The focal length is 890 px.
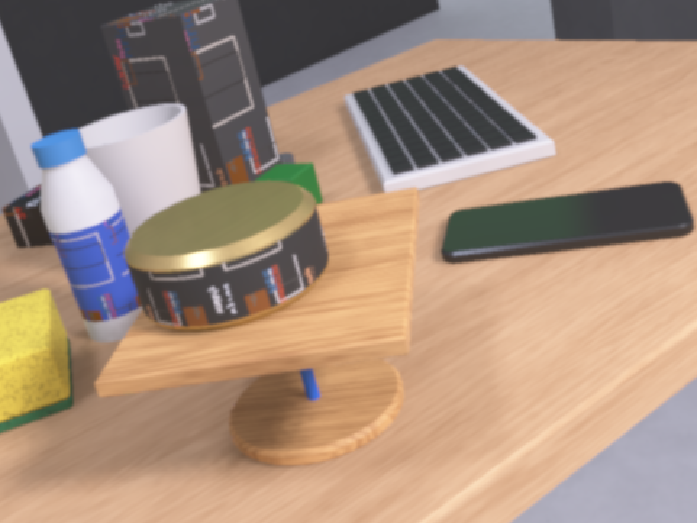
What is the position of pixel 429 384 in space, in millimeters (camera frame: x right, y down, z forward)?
(39, 59, 433)

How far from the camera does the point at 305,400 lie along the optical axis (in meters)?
0.43

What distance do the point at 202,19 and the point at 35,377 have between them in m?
0.32

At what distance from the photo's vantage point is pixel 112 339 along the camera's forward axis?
55.5cm

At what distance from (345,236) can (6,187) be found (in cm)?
145.5

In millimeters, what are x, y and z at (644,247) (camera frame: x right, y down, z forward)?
(167, -8, 511)

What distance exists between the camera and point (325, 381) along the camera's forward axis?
1.447ft

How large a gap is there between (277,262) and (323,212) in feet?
0.35

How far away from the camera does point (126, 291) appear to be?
548 millimetres

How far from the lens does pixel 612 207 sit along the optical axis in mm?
549

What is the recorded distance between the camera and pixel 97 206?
52.6 cm

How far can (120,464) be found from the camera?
16.91 inches

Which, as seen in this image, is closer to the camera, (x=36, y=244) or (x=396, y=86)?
(x=36, y=244)

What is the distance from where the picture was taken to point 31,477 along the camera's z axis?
0.44 metres

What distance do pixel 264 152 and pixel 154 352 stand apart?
1.319 ft

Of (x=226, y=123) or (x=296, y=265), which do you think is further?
(x=226, y=123)

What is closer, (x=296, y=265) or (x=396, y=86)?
(x=296, y=265)
